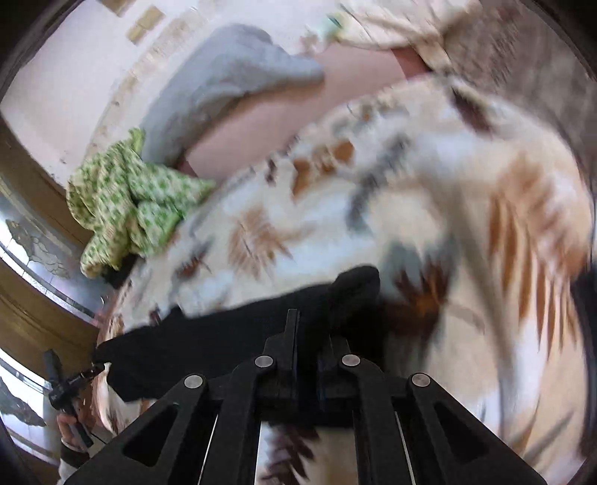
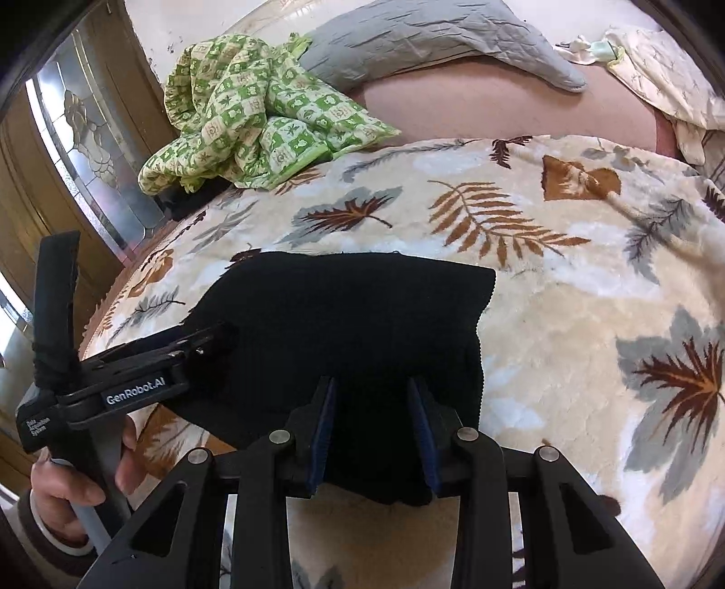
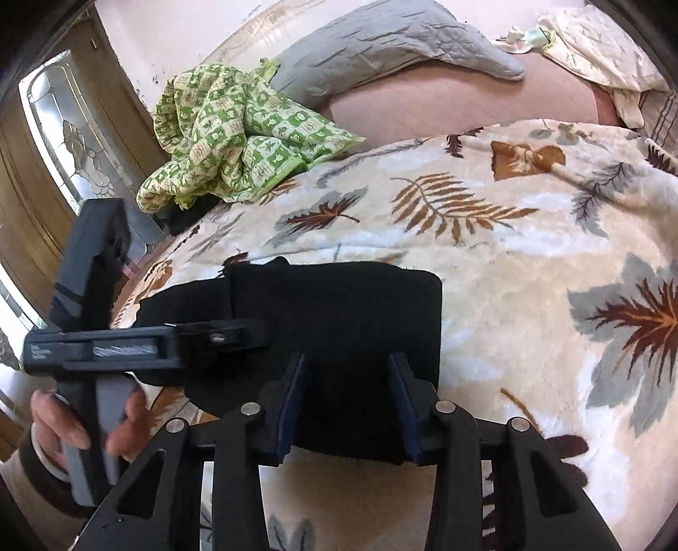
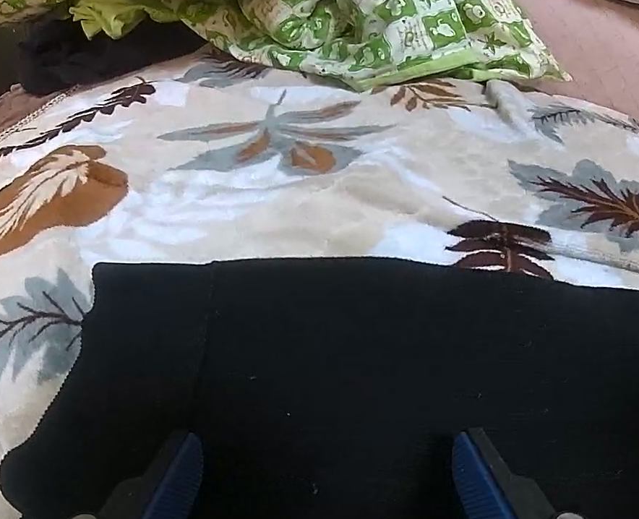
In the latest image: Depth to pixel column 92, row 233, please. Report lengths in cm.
roughly 22.7 cm
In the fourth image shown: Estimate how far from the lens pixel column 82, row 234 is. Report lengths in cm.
roughly 22.5 cm
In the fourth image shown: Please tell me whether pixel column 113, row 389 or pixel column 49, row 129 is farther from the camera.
pixel column 49, row 129
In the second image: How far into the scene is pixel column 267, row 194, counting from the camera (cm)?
roughly 45.1 cm
